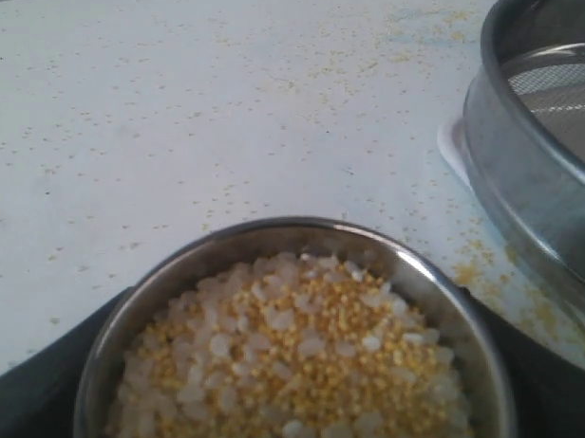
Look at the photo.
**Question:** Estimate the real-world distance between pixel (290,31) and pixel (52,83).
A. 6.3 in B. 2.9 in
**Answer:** A. 6.3 in

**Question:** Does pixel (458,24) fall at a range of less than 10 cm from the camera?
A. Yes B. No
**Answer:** B. No

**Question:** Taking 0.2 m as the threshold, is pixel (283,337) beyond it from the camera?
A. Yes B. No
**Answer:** B. No

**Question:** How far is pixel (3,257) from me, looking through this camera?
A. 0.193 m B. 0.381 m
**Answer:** A. 0.193 m

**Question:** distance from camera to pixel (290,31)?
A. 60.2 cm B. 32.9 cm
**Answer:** B. 32.9 cm

